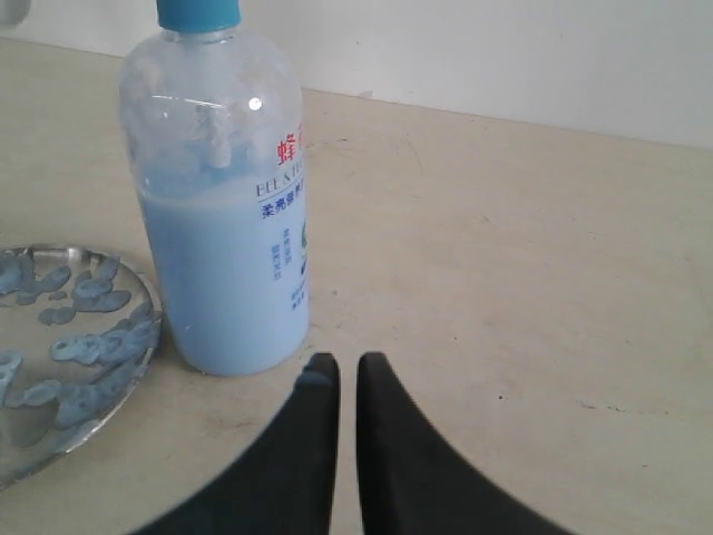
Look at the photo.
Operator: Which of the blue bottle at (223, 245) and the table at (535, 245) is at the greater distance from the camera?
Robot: The table
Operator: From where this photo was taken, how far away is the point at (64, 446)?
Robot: 26.9cm
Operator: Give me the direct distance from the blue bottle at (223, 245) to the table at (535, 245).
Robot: 25.5cm
